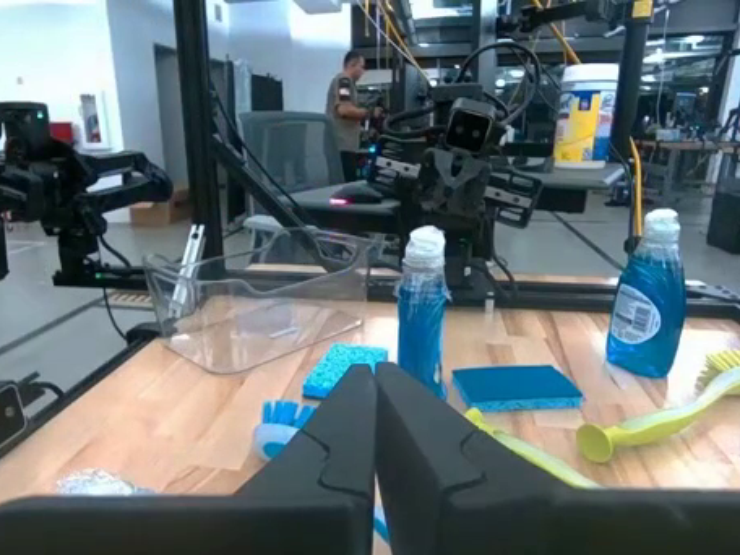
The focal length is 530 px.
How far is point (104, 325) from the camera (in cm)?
294.9
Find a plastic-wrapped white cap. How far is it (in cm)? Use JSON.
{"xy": [662, 218], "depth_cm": 50.6}
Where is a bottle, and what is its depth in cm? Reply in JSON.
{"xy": [648, 315], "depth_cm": 52.1}
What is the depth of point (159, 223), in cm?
523.5
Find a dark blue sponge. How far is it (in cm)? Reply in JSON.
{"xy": [508, 388], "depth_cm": 49.4}
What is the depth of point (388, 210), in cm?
116.5
